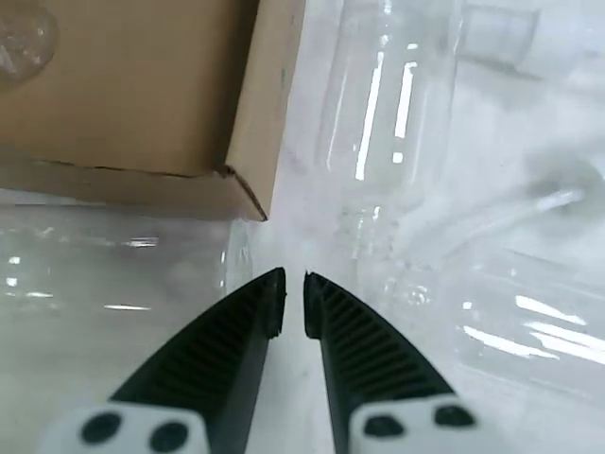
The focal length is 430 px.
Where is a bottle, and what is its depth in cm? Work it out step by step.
Pixel: (385, 117)
Edges: (320, 132), (444, 151)
Apparent span = √((444 - 320)² + (151 - 132)²) = 125 px
True span ≈ 5.1 cm
Distance from the camera = focal length · true span / apparent span = 430 · 5.1 / 125 = 17.5 cm
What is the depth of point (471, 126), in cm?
17.7
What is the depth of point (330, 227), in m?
0.166
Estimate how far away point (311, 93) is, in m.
0.181
